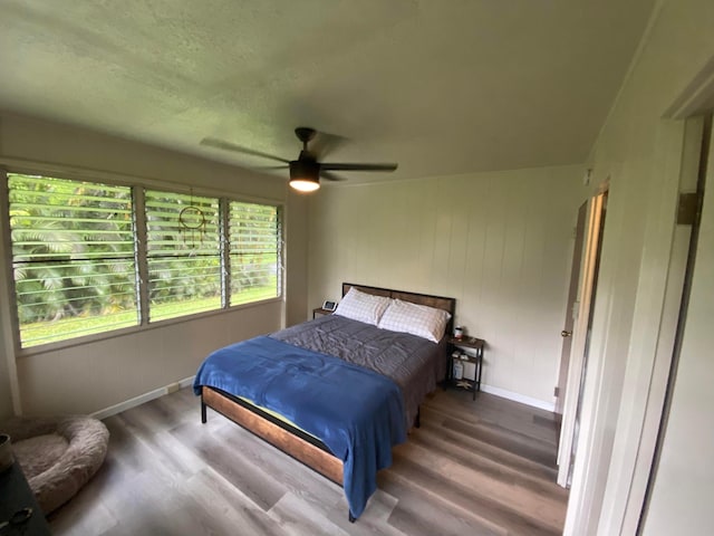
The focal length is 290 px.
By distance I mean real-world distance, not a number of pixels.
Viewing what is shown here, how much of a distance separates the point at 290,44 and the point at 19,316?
269cm

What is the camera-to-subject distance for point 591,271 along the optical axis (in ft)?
5.79

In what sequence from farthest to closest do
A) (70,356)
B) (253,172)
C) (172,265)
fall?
(253,172) > (172,265) > (70,356)

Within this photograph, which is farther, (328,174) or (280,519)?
(328,174)

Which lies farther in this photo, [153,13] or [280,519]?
[280,519]

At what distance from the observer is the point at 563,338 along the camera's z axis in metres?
2.63

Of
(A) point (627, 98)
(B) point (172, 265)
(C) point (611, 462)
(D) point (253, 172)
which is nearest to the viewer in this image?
(C) point (611, 462)

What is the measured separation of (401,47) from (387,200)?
98.6 inches

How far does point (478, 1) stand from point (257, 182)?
3.13 metres

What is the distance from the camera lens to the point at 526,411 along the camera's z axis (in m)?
2.80

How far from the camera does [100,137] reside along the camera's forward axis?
234 centimetres

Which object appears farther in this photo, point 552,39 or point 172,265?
point 172,265

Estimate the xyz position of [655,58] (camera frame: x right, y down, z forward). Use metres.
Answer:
(0.95, -0.66, 0.91)

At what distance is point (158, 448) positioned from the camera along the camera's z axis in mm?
2166

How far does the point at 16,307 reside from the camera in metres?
2.06

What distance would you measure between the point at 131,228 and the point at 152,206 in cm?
28

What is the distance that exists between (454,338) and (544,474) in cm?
130

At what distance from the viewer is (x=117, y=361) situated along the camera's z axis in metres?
2.56

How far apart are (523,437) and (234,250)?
3.47m

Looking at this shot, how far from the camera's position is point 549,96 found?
4.85 ft

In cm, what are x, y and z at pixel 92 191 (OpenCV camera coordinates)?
(-218, -63, 235)

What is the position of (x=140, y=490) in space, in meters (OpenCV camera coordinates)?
(-1.38, 1.41, 1.82)

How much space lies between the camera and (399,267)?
3600 mm
